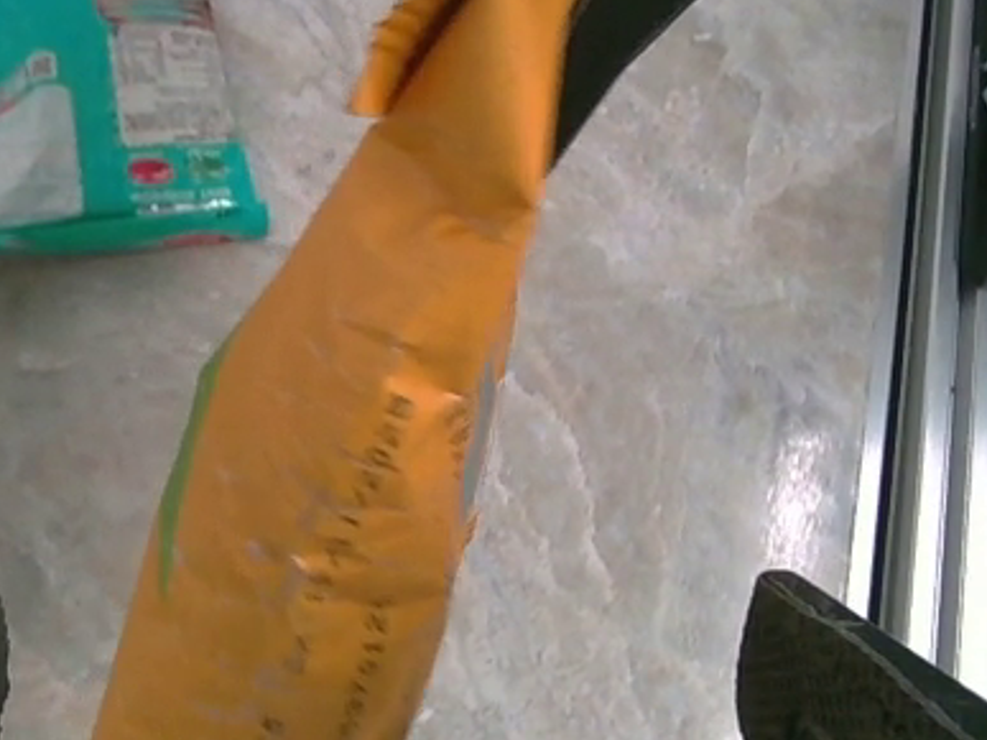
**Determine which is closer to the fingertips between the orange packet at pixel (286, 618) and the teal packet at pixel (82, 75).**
It would be the orange packet.

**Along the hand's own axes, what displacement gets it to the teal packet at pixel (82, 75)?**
The gripper should go 118 mm to the left, 40 mm down and 338 mm forward.

